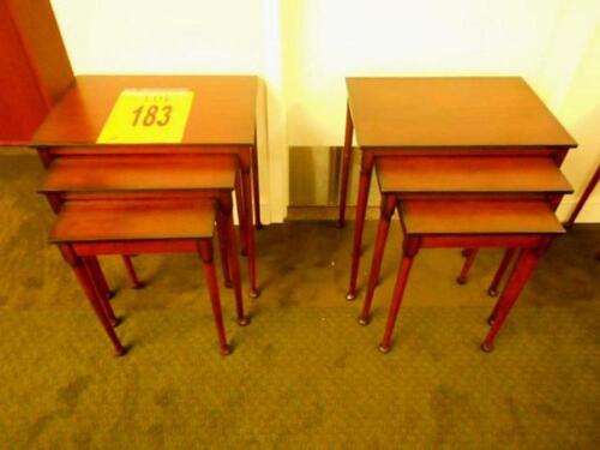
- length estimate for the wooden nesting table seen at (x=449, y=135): 0.53 m.
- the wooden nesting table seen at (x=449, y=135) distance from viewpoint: 1.55 m.
